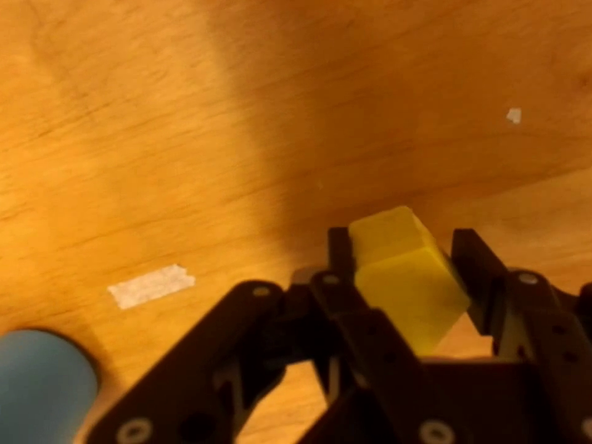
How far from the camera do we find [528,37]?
155 mm

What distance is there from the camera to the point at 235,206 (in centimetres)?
19.4

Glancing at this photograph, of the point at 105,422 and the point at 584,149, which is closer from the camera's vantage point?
the point at 105,422

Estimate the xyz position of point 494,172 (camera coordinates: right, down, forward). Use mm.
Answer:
(78, -19, 174)

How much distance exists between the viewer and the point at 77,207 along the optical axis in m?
0.205

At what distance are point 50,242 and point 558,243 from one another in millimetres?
221

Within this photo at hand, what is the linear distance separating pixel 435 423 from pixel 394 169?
0.407ft

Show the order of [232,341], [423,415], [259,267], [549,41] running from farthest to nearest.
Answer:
[259,267] → [549,41] → [232,341] → [423,415]

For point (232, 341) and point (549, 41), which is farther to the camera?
point (549, 41)

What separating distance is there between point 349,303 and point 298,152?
0.086 metres

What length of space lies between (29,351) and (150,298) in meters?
0.058

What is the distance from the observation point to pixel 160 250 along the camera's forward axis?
0.678 ft

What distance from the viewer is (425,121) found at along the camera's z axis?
0.560 ft

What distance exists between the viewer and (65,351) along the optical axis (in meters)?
0.226

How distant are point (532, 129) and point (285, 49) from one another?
98 mm

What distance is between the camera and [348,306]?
11.1cm

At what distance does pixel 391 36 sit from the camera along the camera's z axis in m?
0.162

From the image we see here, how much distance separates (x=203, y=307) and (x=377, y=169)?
0.103m

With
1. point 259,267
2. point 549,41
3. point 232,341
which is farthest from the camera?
point 259,267

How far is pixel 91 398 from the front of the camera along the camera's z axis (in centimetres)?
23.3

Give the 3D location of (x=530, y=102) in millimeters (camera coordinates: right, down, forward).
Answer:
(87, -45, 163)

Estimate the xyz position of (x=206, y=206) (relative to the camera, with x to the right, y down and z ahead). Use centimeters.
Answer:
(-3.8, -0.6, 19.6)

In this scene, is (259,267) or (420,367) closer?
(420,367)
